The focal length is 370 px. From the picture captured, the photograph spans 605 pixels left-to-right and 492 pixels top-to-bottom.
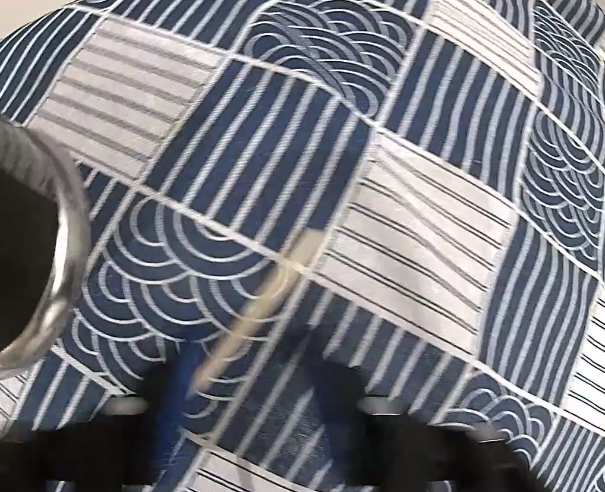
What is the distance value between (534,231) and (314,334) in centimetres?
11.7

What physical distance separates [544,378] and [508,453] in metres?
0.099

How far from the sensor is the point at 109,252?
0.125m

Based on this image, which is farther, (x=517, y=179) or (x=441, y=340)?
(x=517, y=179)

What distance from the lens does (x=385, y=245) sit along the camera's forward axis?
0.140 m

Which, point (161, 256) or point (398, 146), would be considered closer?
point (161, 256)

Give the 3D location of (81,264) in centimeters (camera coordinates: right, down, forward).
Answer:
(-8.3, 0.7, 12.1)

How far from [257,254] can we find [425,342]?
0.073m

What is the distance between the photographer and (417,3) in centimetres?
17.1

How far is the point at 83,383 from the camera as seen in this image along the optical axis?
113mm

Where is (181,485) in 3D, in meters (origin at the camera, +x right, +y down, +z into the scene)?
(-0.042, 0.090, 0.110)

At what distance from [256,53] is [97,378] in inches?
6.06

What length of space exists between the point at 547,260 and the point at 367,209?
0.320 ft

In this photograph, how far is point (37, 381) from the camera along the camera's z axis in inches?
4.32

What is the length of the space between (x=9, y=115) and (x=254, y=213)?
0.137 m

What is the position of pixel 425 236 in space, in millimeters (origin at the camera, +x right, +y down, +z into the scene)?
(50, -4, 143)

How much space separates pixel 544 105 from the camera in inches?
6.73

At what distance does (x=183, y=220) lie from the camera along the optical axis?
0.132 metres

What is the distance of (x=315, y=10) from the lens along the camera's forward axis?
161 mm

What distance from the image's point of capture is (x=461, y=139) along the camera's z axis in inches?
6.12

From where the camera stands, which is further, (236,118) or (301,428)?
(236,118)
